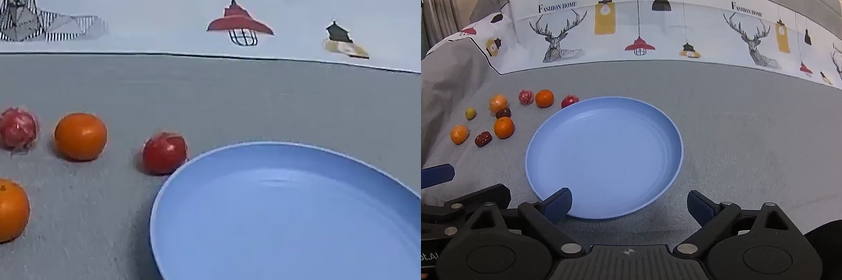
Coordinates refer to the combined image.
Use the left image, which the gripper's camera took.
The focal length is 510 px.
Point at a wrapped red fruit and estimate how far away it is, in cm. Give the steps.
Location: (16, 129)
Edges: (16, 107), (16, 151)
Span in the image = 151 - 107 = 44 px
Real span ≈ 3.1 cm
Depth = focal length · real span / span in the image = 510 · 3.1 / 44 = 35.9 cm
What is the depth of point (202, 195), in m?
0.33
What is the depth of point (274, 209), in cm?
33.6
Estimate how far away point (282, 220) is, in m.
0.33
